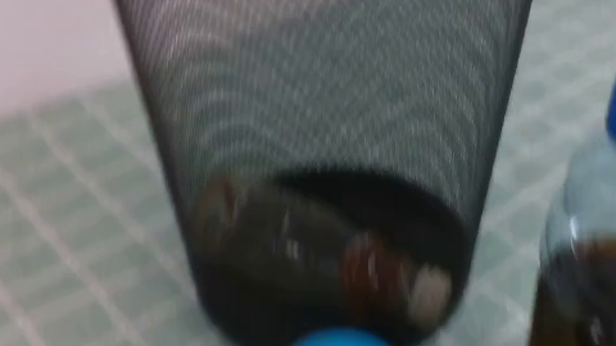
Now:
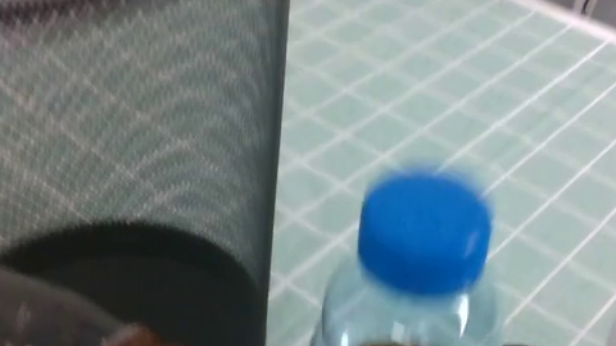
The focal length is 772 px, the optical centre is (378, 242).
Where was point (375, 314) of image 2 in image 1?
[615, 178]
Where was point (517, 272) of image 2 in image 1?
out of view
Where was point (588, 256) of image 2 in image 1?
out of view
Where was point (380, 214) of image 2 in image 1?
out of view
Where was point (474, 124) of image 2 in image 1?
out of view
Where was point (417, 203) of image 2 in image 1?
out of view
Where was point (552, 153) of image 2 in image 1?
out of view
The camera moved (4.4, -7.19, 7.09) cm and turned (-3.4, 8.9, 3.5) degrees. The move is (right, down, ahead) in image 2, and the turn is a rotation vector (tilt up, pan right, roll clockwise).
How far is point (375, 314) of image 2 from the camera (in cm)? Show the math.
Same point in image 1: (615, 178)
Lens distortion: small
Corrected for the turn = (615, 178) rotated by (3.4, -8.9, -3.5) degrees = (484, 124)
Parallax in y = 124 - 314 = -190 px
Pixels from centre = 124 - 242 = -118 px
Depth = (focal length * move down - pixels from centre * move ahead) / parallax = (772 * (-7.19) - (-118) * 7.09) / (-190) = (-5550.68 - (-836.62)) / (-190) = -4714.06 / (-190) = 24.8 cm
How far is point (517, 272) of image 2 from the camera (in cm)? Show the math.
Same point in image 1: out of view, so can't triangulate
Depth ≈ 48.8 cm
